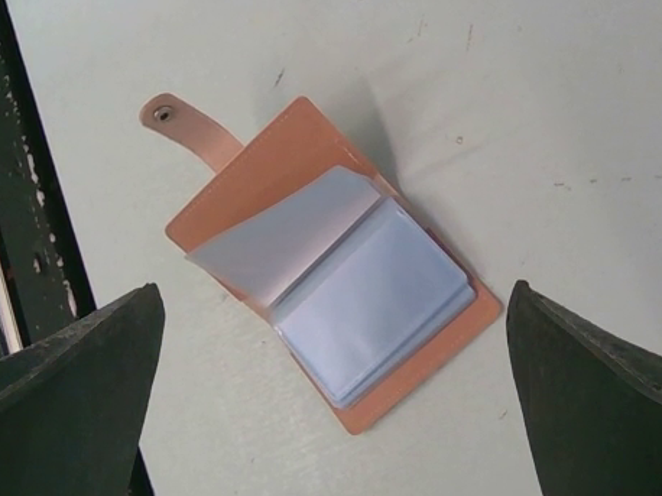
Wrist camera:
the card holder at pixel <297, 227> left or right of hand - Left
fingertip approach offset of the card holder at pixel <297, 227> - 13 centimeters
